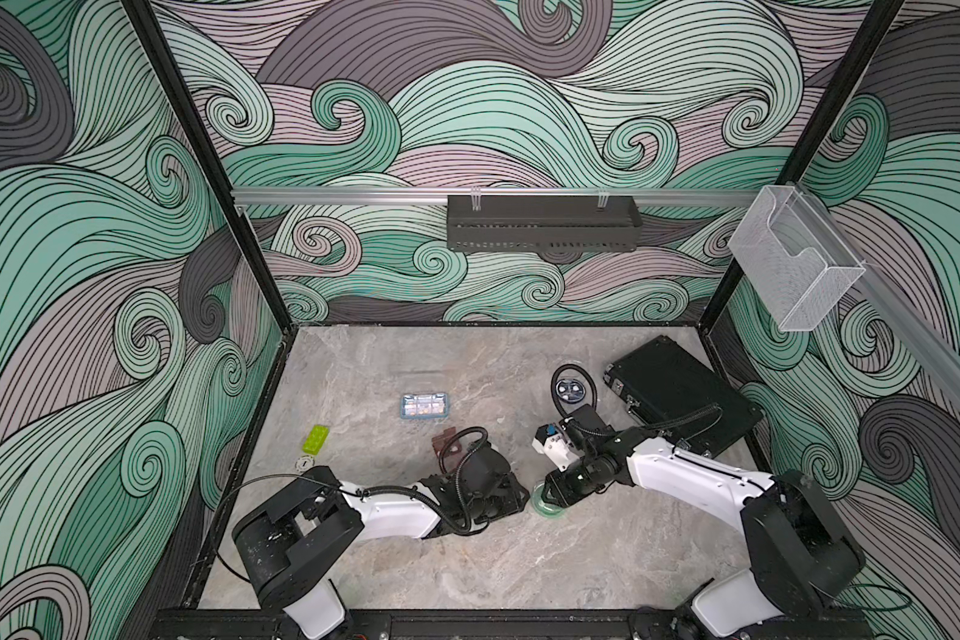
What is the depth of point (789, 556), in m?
0.435
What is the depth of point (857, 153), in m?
0.790
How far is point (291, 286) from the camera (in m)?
1.188
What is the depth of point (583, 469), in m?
0.758
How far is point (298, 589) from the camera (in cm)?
45.9
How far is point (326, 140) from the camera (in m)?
0.889
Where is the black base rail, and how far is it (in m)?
(166, 629), 0.767 m
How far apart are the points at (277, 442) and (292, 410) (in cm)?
8.8
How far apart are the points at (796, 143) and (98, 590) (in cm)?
146.5
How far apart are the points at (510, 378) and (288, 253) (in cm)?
63.7
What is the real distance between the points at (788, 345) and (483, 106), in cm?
81.6
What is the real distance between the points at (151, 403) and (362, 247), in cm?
56.3
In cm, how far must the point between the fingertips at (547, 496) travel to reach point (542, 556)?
11.1
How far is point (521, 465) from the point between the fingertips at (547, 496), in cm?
11.8
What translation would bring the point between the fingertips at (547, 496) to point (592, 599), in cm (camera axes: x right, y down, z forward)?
6.9, 16.3, -7.6
